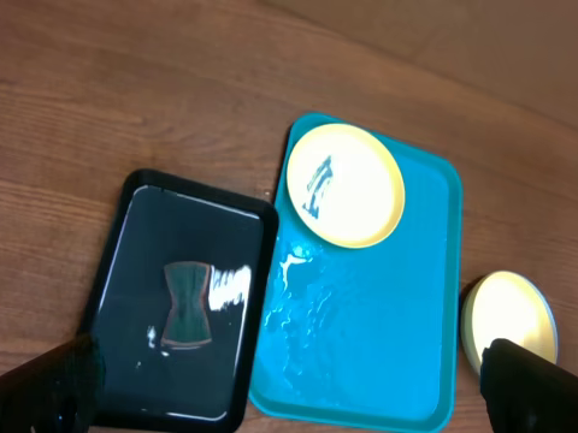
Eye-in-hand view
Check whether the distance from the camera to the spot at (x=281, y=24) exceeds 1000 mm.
no
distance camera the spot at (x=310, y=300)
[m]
around 0.515 m
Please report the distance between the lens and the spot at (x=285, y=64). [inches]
around 23.6 in
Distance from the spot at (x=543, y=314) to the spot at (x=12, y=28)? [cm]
around 85.4 cm
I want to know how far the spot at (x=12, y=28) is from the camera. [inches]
around 18.8 in
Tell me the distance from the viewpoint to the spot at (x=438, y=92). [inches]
around 27.4 in
